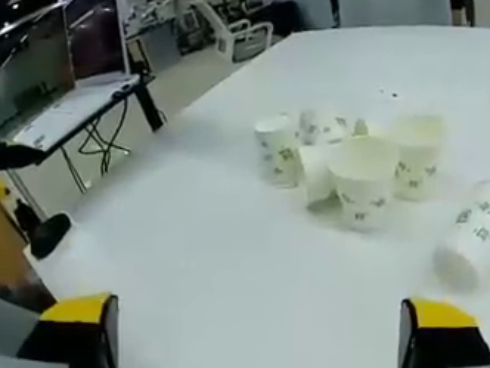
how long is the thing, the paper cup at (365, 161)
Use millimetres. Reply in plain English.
Around 99 mm, longest side.
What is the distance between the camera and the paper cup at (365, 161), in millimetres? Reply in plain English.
I'd say 290 mm.
